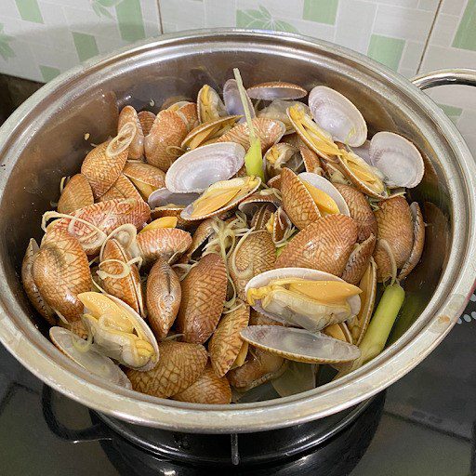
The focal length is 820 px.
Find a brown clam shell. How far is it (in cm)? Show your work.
Position in the image: (103, 221)
Edge pixels: (47, 230), (148, 207)
Apparent size = sqrt((148 - 47)**2 + (230 - 207)**2) = 104 px
Actual size ~ 5.1 cm
Depth = focal length * actual size / apparent size = 820 * 5.1 / 104 = 40.2 cm
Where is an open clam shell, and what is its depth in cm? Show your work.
Position in the image: (299, 344)
Edge pixels: (241, 333), (359, 355)
Apparent size = sqrt((359 - 241)**2 + (355 - 333)**2) = 120 px
Actual size ~ 5.4 cm
Depth = focal length * actual size / apparent size = 820 * 5.4 / 120 = 36.9 cm
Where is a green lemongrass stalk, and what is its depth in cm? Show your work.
Position in the image: (253, 138)
Edge pixels: (237, 68), (261, 179)
Apparent size = sqrt((261 - 237)**2 + (179 - 68)**2) = 114 px
Actual size ~ 5.9 cm
Depth = focal length * actual size / apparent size = 820 * 5.9 / 114 = 42.4 cm
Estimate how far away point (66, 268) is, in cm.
38.8
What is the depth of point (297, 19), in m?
0.464
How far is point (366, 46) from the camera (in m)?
0.465
